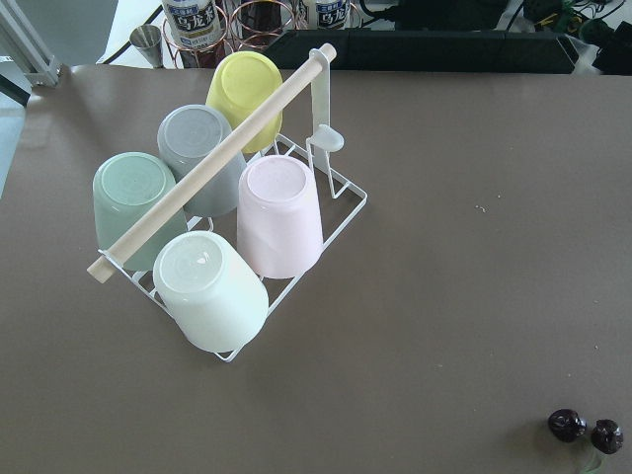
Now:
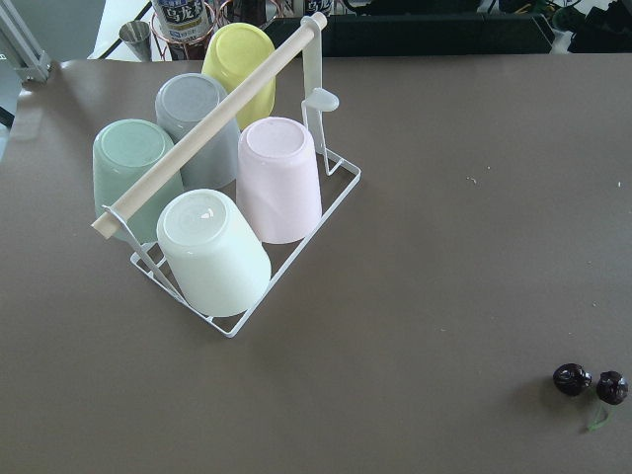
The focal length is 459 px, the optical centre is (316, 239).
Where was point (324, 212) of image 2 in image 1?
[327, 238]
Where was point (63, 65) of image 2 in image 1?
[73, 70]
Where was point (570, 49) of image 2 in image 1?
[595, 65]
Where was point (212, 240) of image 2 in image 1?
[208, 288]
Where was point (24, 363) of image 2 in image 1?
[26, 377]
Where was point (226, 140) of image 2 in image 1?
[229, 173]
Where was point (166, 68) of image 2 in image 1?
[177, 76]
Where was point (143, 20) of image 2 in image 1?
[154, 23]
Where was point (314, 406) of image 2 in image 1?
[307, 436]
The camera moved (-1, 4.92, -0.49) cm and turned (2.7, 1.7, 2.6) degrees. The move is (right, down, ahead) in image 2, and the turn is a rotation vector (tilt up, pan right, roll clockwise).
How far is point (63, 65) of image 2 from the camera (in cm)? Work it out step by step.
Match in image 1: (73, 70)
Lens distortion: small
Corrected for the turn = (73, 70) rotated by (-2.7, -1.7, -2.6) degrees = (52, 103)
Disparity in y = 103 - 65 = 38 px
Pixels from centre = 103 - 239 = -136 px
Depth = (focal length × move down - pixels from centre × move ahead) / disparity = (459 × 4.92 - (-136) × (-0.49)) / 38 = (2258.28 - 66.64) / 38 = 2191.64 / 38 = 57.7 cm
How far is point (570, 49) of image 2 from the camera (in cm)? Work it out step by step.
Match in image 1: (595, 65)
Lens distortion: small
Corrected for the turn = (595, 65) rotated by (-2.7, -1.7, -2.6) degrees = (565, 80)
Disparity in y = 80 - 49 = 31 px
Pixels from centre = 80 - 239 = -159 px
Depth = (focal length × move down - pixels from centre × move ahead) / disparity = (459 × 4.92 - (-159) × (-0.49)) / 31 = (2258.28 - 77.91) / 31 = 2180.37 / 31 = 70.3 cm
